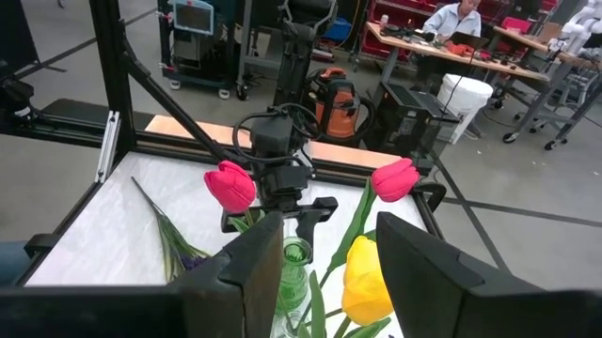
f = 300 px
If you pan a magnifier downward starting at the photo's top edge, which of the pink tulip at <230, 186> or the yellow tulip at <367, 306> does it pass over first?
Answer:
the pink tulip
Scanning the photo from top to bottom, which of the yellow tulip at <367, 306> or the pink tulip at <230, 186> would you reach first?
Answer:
the pink tulip
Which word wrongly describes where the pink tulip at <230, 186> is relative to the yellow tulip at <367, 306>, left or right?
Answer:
right
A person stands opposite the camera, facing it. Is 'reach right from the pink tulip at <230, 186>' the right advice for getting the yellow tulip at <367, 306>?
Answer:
no
